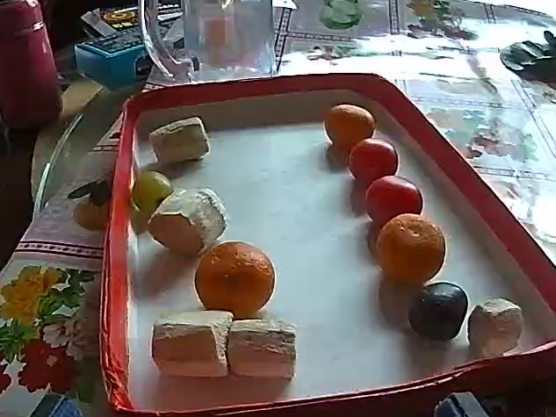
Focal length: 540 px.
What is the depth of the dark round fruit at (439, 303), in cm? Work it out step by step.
True size ≈ 2.7 cm
Opposite edges: (428, 339), (447, 281)
Size in the image = √((447 - 428)² + (339 - 281)²) = 61 px
Distance from the camera = focal length × true size / size in the image = 540 × 2.7 / 61 = 23.9 cm
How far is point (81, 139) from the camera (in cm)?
43.0
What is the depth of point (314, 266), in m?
0.28
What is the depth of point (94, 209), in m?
0.34
